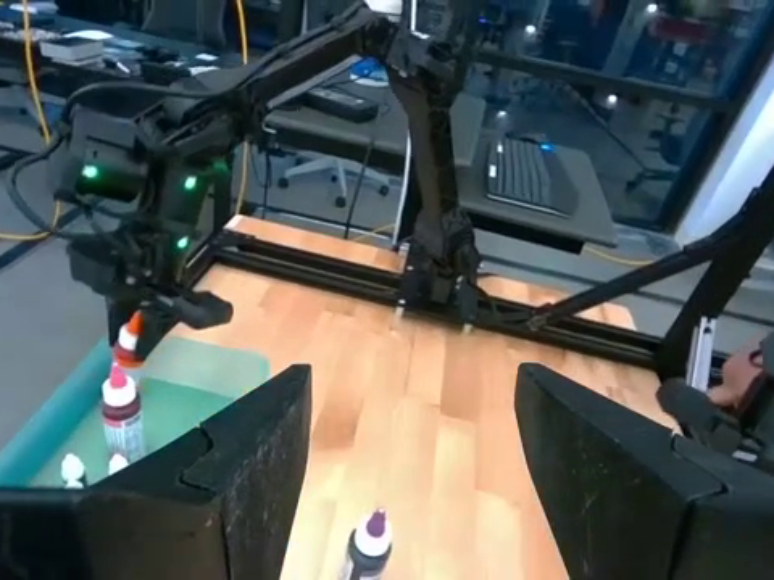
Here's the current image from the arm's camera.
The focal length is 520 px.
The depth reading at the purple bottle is 40 cm.
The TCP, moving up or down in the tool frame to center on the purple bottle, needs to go 26 cm down.
